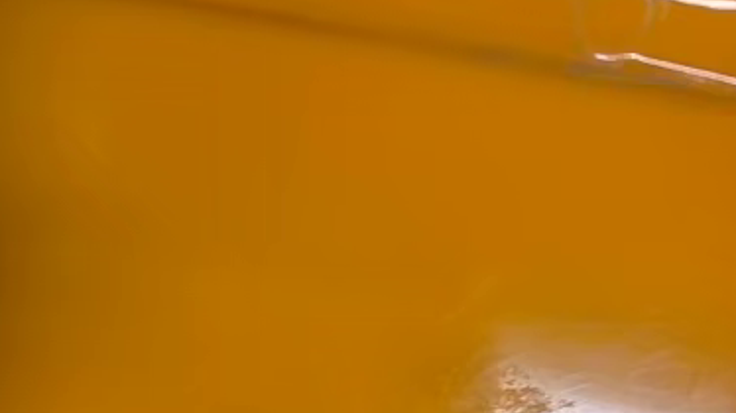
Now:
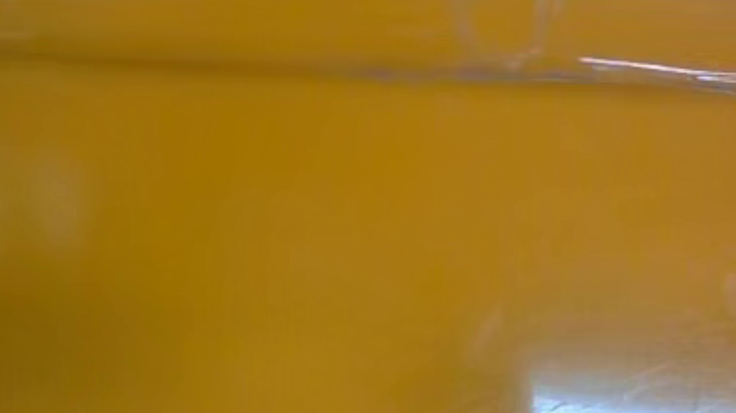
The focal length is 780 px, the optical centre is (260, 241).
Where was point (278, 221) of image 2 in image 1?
[340, 177]
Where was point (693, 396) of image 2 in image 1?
[691, 382]
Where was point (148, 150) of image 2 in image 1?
[230, 96]
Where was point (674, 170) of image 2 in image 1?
[709, 174]
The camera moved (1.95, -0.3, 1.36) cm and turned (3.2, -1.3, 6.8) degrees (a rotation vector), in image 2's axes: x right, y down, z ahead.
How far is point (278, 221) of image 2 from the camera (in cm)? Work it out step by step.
In image 1: (340, 177)
Lens distortion: small
Without the rotation = (340, 177) rotated by (-3.2, 1.3, -6.8) degrees = (352, 210)
Shift in x = 352 - 278 = 74 px
Pixels from centre = 352 - 260 = 92 px
Depth = (focal length * move right - pixels from centre * move ahead) / shift = (780 * 1.95 - 92 * 1.36) / 74 = (1521 - 125.12) / 74 = 1395.88 / 74 = 18.9 cm
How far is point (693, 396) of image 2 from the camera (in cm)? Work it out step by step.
In image 1: (691, 382)
Lens distortion: small
Without the rotation = (691, 382) rotated by (-3.2, 1.3, -6.8) degrees = (736, 375)
Shift in x = 736 - 693 = 43 px
Pixels from centre = 736 - 260 = 476 px
Depth = (focal length * move right - pixels from centre * move ahead) / shift = (780 * 1.95 - 476 * 1.36) / 43 = (1521 - 647.36) / 43 = 873.64 / 43 = 20.3 cm
